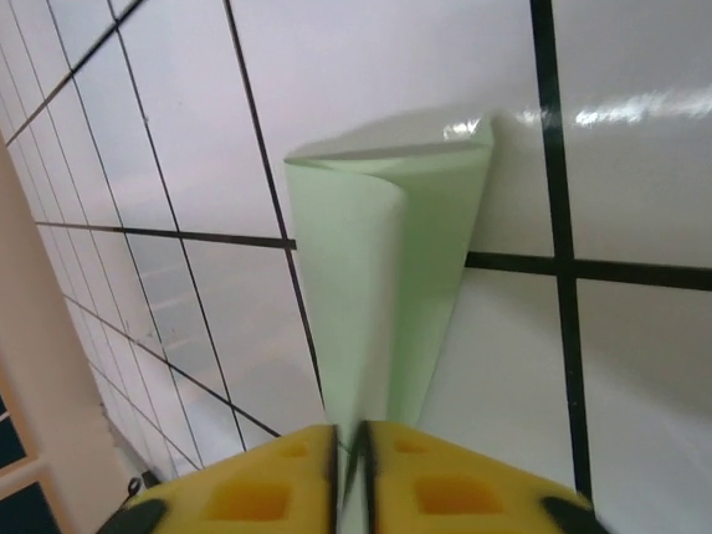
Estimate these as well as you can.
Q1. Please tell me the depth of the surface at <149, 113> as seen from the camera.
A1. approximately 22.4 centimetres

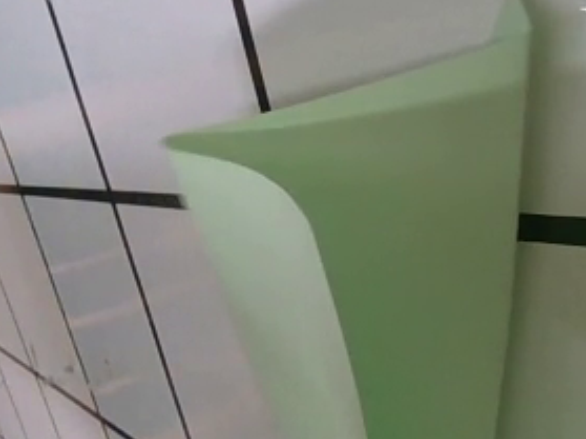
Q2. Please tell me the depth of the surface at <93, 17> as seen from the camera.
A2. approximately 21.5 centimetres

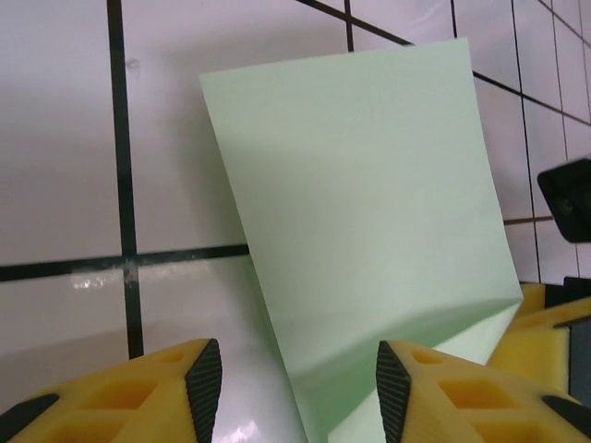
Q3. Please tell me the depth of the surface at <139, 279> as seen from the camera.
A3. approximately 10.3 centimetres

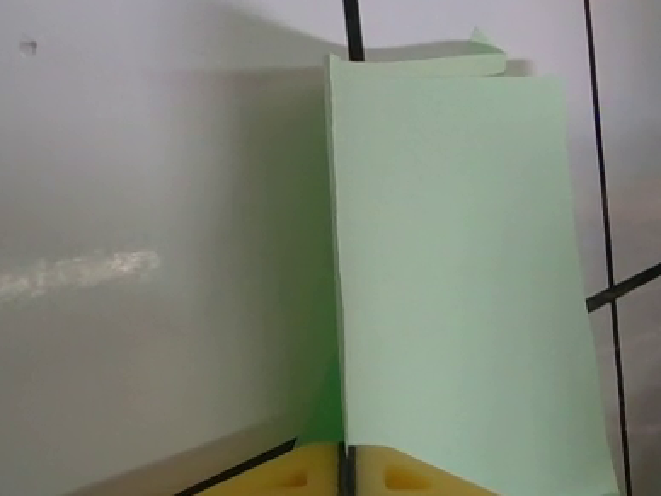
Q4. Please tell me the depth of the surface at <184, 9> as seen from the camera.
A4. approximately 8.9 centimetres

